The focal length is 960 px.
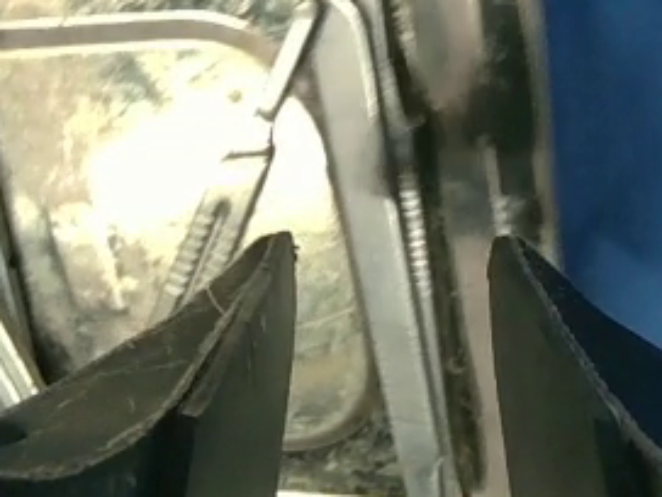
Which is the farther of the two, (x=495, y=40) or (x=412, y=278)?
(x=412, y=278)

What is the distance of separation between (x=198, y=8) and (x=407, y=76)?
0.036 meters

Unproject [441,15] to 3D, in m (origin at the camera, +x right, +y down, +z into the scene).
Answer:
(0.017, -0.035, 0.142)

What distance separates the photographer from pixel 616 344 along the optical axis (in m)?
0.098

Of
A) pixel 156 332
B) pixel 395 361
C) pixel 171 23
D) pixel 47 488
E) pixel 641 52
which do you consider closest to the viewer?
pixel 47 488

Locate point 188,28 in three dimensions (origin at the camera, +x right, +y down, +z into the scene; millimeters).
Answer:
(-24, -37, 158)

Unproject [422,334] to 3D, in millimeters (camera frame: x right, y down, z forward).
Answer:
(17, 15, 175)

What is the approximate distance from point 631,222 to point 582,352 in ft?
0.206

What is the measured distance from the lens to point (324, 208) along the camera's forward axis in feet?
0.553

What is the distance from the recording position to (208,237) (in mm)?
179

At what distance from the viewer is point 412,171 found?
0.517ft

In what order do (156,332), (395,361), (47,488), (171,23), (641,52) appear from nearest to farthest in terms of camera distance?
1. (47,488)
2. (156,332)
3. (641,52)
4. (171,23)
5. (395,361)

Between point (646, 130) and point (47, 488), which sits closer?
point (47, 488)

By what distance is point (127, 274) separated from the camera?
0.189 metres

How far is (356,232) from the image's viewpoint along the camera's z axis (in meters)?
0.168

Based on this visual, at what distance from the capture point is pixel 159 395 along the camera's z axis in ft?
0.287

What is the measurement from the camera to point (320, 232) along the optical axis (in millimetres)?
172

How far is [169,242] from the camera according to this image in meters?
0.182

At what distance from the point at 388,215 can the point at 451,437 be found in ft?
0.161

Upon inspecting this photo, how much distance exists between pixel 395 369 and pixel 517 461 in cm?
6.2

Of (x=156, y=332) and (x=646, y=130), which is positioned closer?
(x=156, y=332)

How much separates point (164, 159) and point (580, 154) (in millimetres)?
73

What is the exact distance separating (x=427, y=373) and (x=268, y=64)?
0.064 meters
